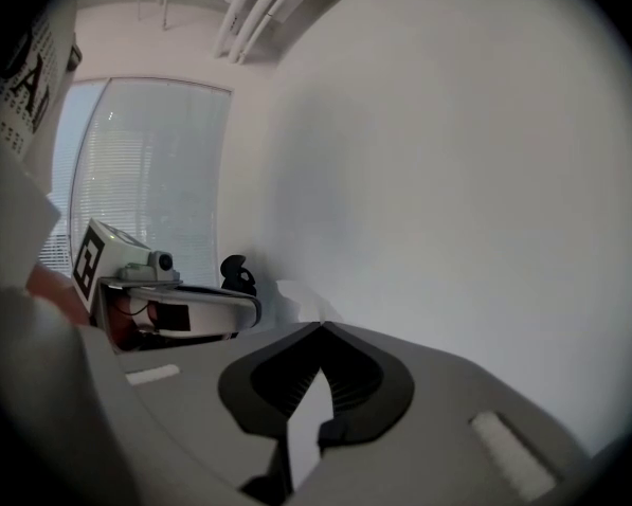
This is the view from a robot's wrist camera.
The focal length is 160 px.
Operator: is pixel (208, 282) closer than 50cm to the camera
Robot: Nope
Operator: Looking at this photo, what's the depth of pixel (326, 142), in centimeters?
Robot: 57.3cm
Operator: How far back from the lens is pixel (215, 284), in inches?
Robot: 45.7in
